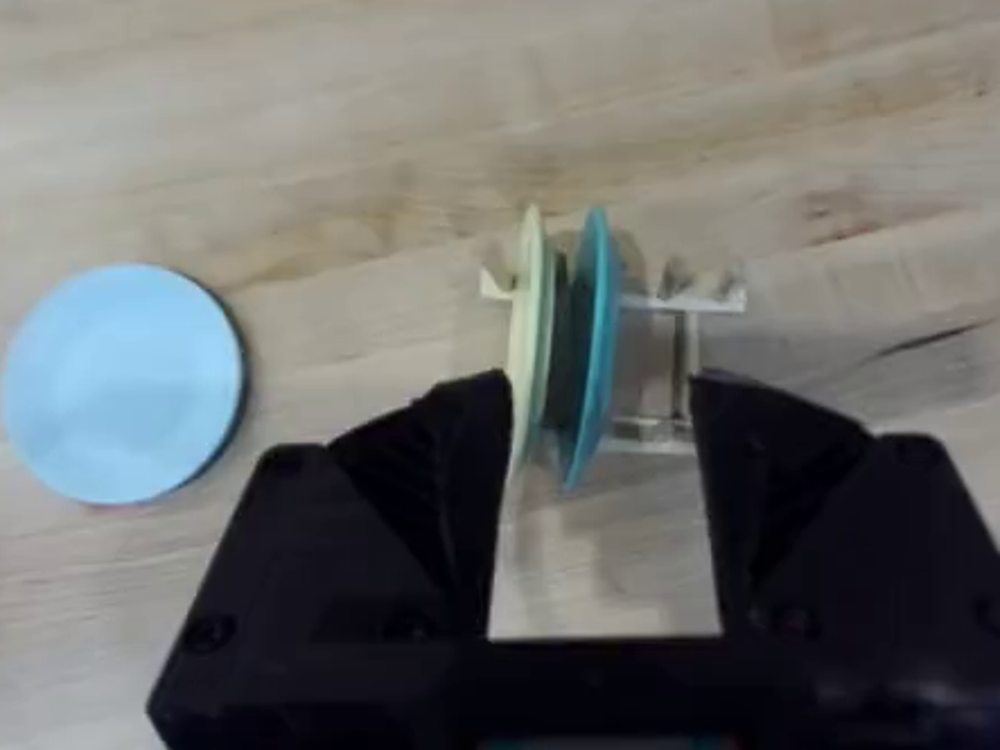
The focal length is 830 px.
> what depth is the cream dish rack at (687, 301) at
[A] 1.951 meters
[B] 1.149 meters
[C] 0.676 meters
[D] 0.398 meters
[D] 0.398 meters
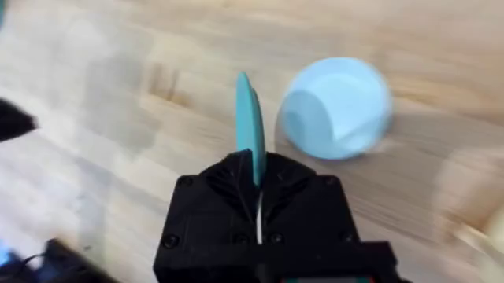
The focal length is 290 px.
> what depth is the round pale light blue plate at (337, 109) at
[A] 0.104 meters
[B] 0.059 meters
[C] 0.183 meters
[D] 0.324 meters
[D] 0.324 meters
